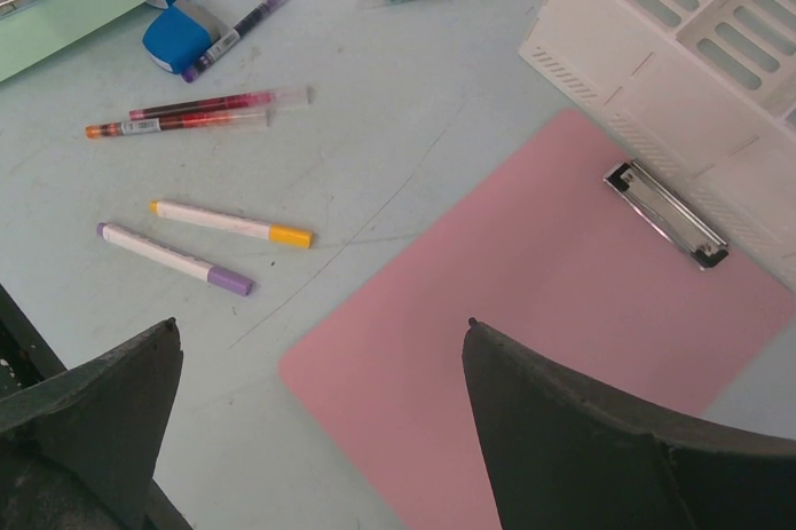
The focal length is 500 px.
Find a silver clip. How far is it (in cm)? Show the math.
Position in the image: (656, 203)
Edge pixels: (616, 166), (720, 262)
Span in the image = √((720 − 616)² + (262 − 166)²) = 142 px
True span ≈ 9.8 cm
Depth = focal length × true span / span in the image = 500 × 9.8 / 142 = 34.5 cm
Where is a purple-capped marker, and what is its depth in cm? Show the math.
Position in the image: (117, 235)
Edge pixels: (97, 227), (249, 289)
Span in the image = √((249 − 97)² + (289 − 227)²) = 164 px
True span ≈ 12.1 cm
Depth = focal length × true span / span in the image = 500 × 12.1 / 164 = 36.9 cm
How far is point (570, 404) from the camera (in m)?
0.085
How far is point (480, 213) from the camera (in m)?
0.370
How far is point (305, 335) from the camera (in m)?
0.348
